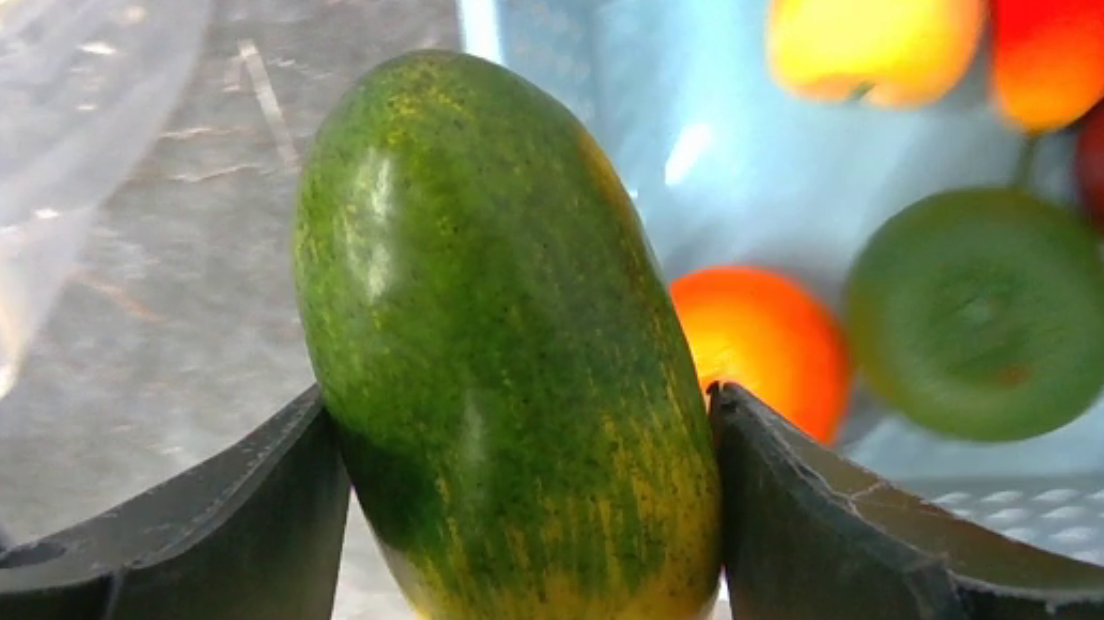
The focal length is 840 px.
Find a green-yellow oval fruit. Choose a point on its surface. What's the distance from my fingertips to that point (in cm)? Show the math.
Where the fingertips would meet: at (532, 392), depth ≈ 14.9 cm
Green-yellow oval fruit: at (501, 360), depth ≈ 10.5 cm
Ahead = object depth - fingertip depth = 10.5 - 14.9 = -4.4 cm
Right of the fingertips ≈ -0.3 cm
Down from the fingertips ≈ -0.9 cm
Total distance = √(ahead² + right² + down²) = √((-4.4)² + (-0.3)² + (-0.9)²) = 4.5 cm
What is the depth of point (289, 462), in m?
0.11
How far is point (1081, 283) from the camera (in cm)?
22.4
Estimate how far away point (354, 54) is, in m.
0.37
